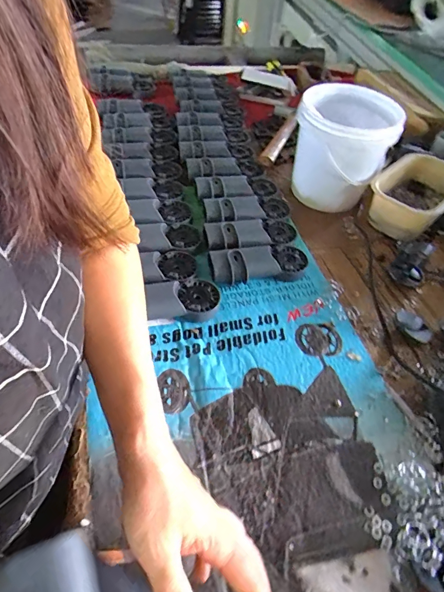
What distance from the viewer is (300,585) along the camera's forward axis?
1.216ft

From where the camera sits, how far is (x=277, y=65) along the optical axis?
109.8cm

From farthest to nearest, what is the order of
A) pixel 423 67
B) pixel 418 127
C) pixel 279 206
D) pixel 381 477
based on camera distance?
1. pixel 423 67
2. pixel 418 127
3. pixel 279 206
4. pixel 381 477

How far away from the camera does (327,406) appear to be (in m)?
0.493

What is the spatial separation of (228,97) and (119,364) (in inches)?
36.16

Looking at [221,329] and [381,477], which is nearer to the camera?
[381,477]

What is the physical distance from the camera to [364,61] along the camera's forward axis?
119.1 cm

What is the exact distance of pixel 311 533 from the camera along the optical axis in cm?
39.9

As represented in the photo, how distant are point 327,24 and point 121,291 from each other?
1.467m

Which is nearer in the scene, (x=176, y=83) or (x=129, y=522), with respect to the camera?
(x=129, y=522)

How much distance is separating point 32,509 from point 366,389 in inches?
16.11

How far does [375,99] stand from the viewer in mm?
720

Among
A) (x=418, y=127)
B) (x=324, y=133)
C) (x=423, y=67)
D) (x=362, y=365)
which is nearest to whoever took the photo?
(x=362, y=365)

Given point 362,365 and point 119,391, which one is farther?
point 362,365

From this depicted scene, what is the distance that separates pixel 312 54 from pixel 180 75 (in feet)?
1.350

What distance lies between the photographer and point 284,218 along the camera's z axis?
71.2 centimetres

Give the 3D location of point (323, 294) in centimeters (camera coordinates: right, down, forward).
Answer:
(16.1, -0.3, 60.8)

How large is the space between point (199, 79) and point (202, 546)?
3.478ft

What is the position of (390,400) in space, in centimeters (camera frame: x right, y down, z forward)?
(22.2, 13.7, 50.6)

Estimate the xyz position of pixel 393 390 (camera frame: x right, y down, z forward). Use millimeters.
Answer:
(230, 127, 514)

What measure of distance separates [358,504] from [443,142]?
892 mm

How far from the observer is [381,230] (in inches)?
28.48

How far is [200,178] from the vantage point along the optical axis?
28.81 inches
